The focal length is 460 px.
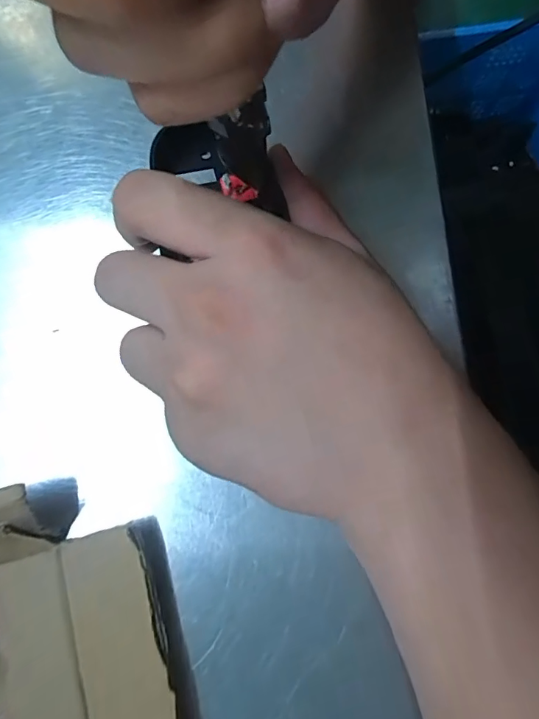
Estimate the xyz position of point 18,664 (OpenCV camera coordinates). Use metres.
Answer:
(-0.094, 0.113, 0.182)

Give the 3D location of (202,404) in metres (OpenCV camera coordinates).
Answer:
(-0.018, 0.012, 0.129)

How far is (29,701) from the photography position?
180 mm

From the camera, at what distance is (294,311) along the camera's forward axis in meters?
0.130

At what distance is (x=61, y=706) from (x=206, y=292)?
0.167 meters

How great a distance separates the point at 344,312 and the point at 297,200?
0.065 metres

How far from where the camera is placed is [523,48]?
83.5cm

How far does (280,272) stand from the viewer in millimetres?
131

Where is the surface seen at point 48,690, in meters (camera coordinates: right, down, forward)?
(-0.082, 0.122, 0.182)

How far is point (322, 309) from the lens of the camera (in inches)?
5.14

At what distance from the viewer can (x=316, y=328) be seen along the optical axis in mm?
129

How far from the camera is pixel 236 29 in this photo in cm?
9.0

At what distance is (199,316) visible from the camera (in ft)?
0.425

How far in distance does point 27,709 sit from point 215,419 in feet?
0.464

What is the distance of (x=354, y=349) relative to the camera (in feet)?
0.423

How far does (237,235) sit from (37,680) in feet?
0.590

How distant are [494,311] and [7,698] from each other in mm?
421

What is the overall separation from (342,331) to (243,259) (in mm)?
35
